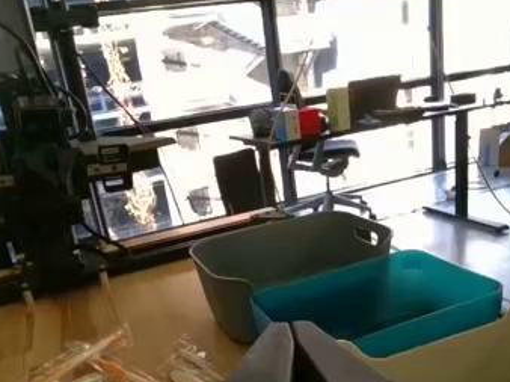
For the teal bin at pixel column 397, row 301, what's the left/right correction for the gripper? Report lengths in meters.
Answer: right by 0.136
Distance the end effector must still advance to come level with the teal bin? Report lengths in meters. Just the number.
Answer: 0.351
